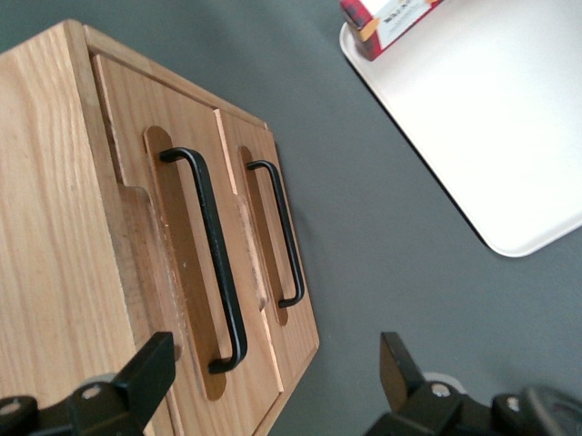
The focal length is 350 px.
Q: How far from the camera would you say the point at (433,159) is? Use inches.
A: 17.9 in.
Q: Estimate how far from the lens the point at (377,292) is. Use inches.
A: 19.5 in.
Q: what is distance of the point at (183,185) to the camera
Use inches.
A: 10.8 in.
